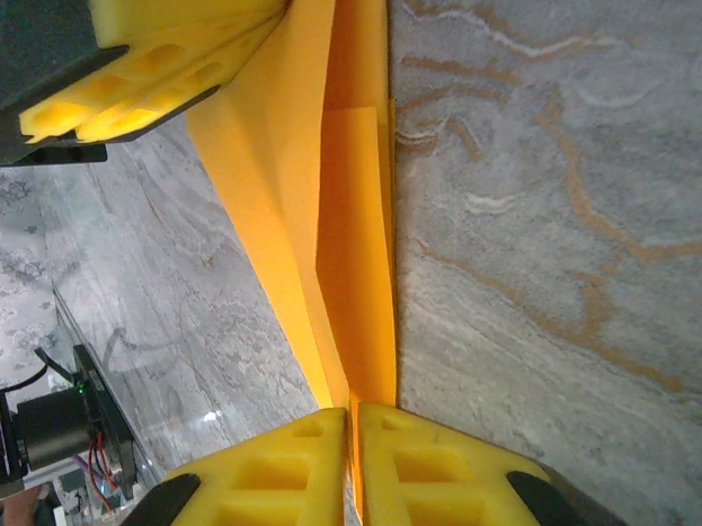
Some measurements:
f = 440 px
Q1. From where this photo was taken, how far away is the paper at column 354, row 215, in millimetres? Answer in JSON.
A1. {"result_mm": 88}

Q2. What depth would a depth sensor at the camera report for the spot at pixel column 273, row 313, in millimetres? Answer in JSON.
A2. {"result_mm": 128}

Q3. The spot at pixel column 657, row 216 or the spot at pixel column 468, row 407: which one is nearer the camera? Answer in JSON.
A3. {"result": "spot at pixel column 657, row 216"}

